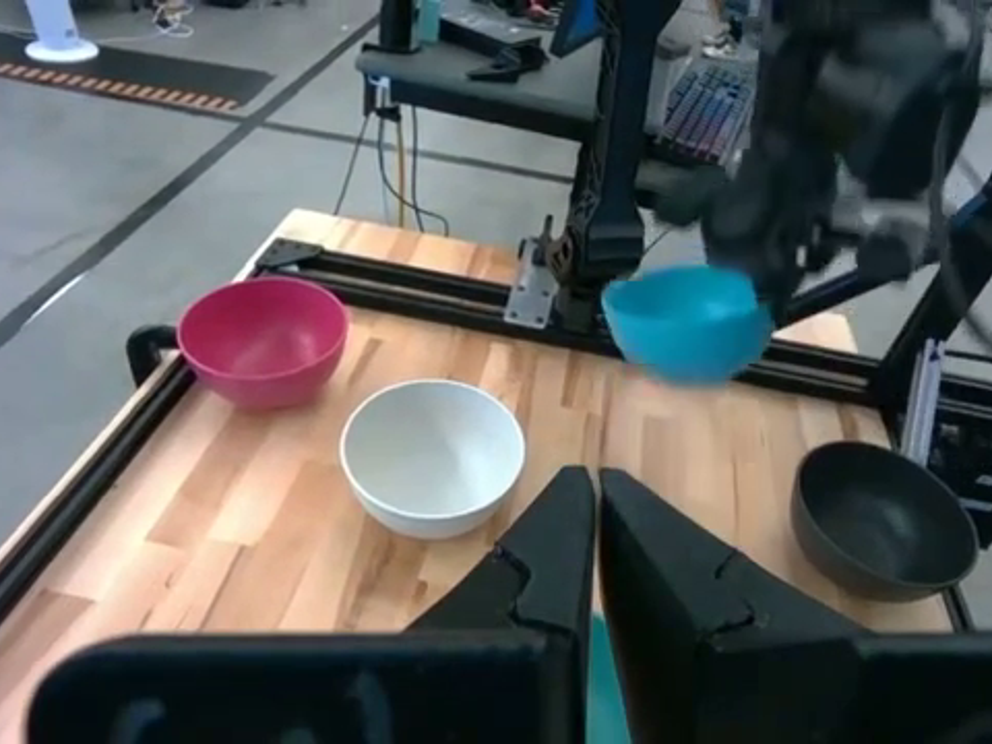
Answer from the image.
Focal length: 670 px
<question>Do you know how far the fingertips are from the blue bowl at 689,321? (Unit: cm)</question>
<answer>43.1</answer>
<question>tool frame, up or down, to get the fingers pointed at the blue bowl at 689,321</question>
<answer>down</answer>
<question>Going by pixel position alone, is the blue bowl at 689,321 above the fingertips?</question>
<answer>yes</answer>
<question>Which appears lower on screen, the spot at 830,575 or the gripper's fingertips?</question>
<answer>the spot at 830,575</answer>
